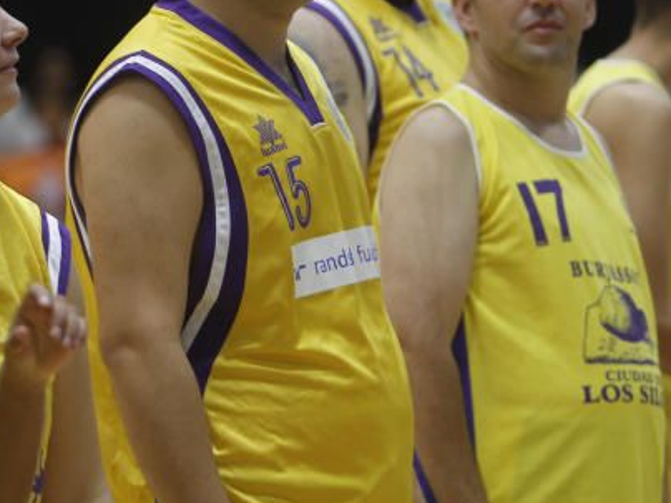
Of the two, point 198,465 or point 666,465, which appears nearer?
point 198,465

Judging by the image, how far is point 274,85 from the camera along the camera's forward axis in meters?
6.40

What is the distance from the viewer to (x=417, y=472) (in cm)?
714

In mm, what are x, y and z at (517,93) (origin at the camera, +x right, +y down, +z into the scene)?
(292, -253, 7447)

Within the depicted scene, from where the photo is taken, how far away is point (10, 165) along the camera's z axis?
25.7 m

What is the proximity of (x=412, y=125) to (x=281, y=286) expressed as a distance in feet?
3.95

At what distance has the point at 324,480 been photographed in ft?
20.2

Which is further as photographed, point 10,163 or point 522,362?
point 10,163

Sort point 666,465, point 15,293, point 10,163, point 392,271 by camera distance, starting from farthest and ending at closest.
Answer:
point 10,163
point 666,465
point 392,271
point 15,293

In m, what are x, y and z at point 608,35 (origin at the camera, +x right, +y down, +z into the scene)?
(1.66, -1.31, 28.26)

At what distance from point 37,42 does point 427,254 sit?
24938 millimetres

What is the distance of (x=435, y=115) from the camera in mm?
7321

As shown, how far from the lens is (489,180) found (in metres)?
7.22

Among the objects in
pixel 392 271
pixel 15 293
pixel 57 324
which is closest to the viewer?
pixel 57 324

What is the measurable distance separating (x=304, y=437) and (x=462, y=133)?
120 cm

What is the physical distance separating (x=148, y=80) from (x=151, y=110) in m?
0.05

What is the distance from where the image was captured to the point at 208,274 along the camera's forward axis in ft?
20.3

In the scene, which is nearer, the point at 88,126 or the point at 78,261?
the point at 88,126

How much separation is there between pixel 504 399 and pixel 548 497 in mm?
167

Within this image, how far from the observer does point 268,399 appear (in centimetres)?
620

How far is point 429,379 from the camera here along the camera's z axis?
23.0 ft

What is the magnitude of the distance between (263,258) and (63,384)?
1.74 ft

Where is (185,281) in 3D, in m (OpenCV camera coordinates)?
(-0.20, 0.04, 6.13)
